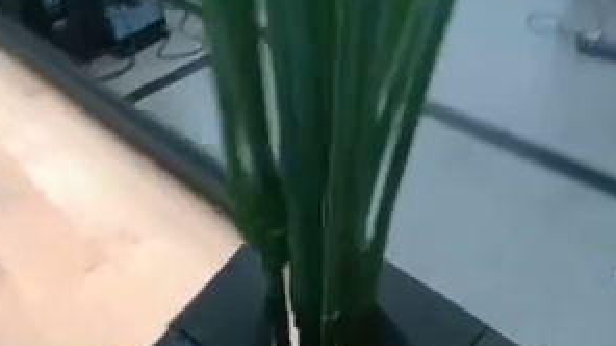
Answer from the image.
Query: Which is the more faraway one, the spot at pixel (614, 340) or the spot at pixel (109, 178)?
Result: The spot at pixel (614, 340)
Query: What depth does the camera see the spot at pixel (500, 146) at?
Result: About 5.7 feet
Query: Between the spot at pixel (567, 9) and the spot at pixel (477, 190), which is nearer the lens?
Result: The spot at pixel (477, 190)
